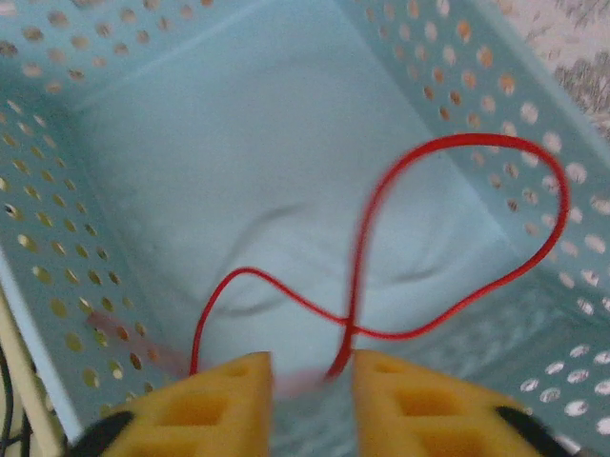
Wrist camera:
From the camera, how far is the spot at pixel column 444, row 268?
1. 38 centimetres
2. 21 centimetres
2
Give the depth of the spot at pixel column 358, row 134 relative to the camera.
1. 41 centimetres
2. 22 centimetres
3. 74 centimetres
2
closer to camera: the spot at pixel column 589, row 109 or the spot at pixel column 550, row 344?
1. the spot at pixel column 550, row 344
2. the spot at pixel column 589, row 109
1
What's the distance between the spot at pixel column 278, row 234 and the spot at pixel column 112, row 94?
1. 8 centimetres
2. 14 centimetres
2
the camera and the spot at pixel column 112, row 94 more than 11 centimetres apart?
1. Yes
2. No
1
